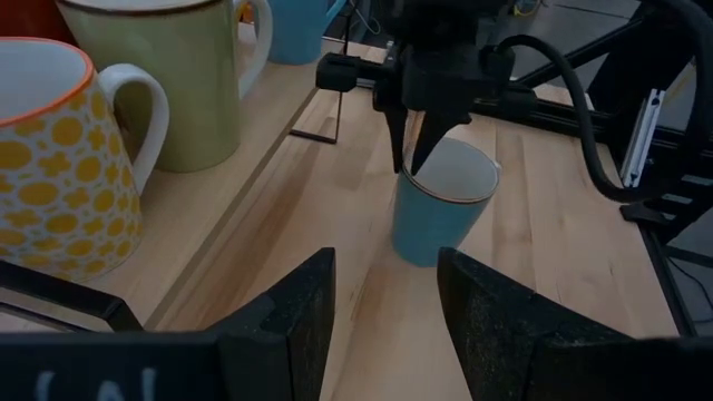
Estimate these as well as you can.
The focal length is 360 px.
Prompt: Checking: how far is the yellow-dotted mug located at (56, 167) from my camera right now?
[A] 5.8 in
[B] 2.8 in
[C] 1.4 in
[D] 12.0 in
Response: A

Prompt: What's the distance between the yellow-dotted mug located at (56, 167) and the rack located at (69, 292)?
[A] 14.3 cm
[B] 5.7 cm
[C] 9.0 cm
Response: B

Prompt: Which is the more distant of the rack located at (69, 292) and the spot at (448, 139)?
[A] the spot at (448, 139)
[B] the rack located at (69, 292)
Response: A

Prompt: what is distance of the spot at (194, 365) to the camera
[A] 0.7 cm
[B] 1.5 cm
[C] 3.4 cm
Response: C

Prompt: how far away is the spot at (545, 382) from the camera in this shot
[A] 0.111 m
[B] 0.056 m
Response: B

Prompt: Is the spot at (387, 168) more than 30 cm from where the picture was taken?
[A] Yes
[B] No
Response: A

